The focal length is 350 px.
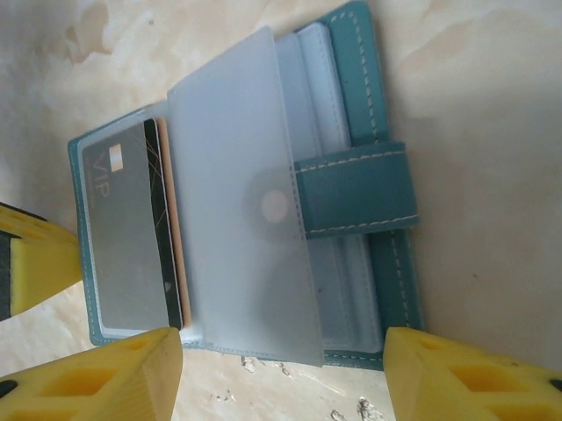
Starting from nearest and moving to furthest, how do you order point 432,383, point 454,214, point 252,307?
point 432,383 → point 454,214 → point 252,307

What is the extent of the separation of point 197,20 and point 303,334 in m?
0.123

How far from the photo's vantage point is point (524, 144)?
0.081 meters

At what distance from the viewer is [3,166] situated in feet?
0.782

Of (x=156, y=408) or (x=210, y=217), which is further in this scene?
(x=210, y=217)

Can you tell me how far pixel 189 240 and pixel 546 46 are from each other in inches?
4.66

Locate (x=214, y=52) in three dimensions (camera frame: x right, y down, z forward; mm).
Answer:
(-25, -62, 130)

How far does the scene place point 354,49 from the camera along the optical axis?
9.7cm

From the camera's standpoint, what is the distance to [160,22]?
146 mm

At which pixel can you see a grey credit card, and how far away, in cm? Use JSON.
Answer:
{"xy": [123, 237], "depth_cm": 15.0}

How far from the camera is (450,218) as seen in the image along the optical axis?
0.090 meters

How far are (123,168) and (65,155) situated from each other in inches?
2.80

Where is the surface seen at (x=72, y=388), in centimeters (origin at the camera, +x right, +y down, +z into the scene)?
(-4.3, 3.6, 7.0)

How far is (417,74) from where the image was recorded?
0.304 feet

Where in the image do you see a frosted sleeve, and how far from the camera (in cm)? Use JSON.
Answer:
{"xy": [237, 201], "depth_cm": 11.1}

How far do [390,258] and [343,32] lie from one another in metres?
0.066

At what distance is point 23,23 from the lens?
0.211m

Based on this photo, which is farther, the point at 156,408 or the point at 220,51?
the point at 220,51

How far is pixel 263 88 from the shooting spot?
0.332 feet

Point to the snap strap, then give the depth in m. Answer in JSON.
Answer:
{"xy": [355, 190], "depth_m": 0.091}
